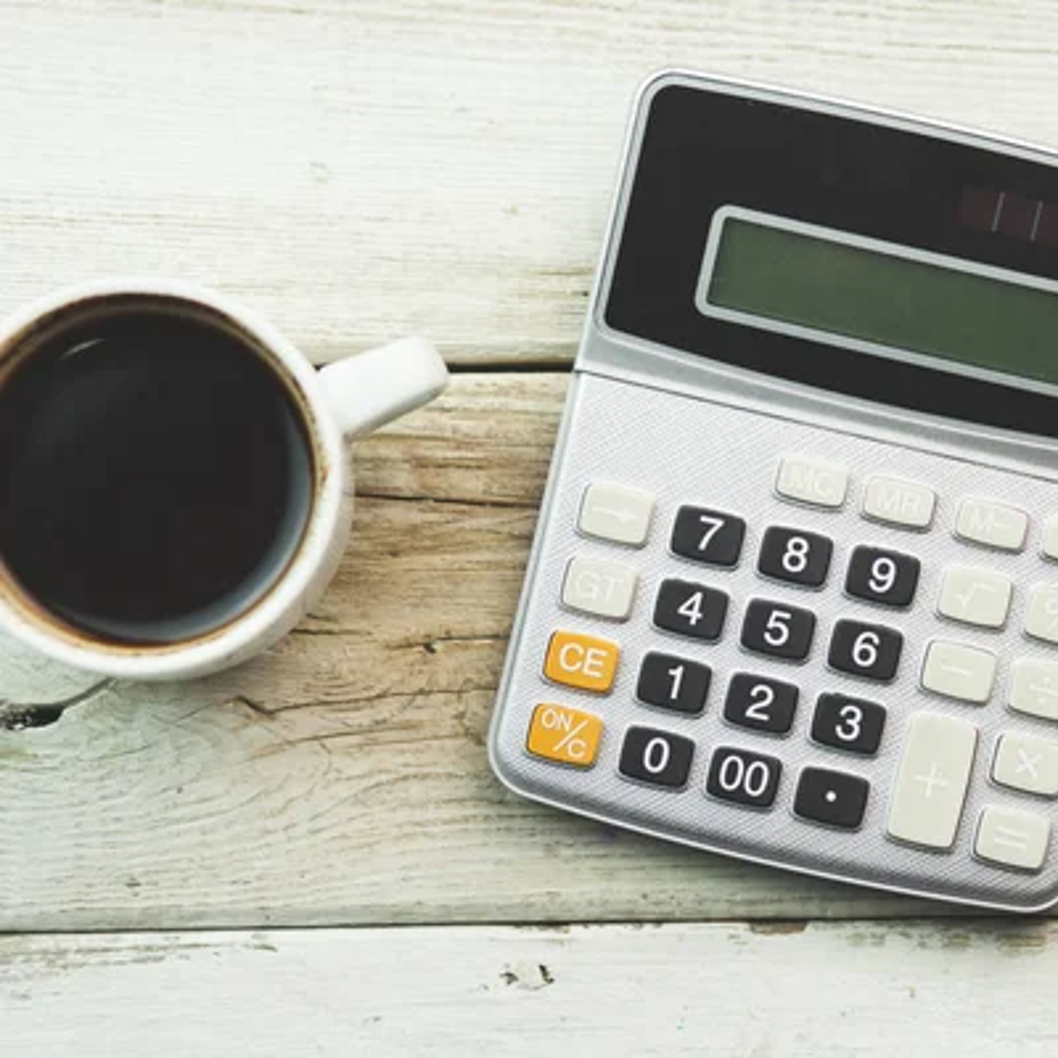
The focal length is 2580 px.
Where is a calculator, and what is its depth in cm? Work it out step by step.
Pixel: (855, 493)
Edges: (768, 858), (942, 128)
Span in pixels = sqrt((942 - 768)^2 + (858 - 128)^2) = 750 px
True span ≈ 13.1 cm
Distance = focal length * true span / span in pixels = 2580 * 13.1 / 750 = 45.1 cm
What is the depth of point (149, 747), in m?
0.458
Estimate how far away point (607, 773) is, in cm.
44.6
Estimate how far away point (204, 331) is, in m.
0.424
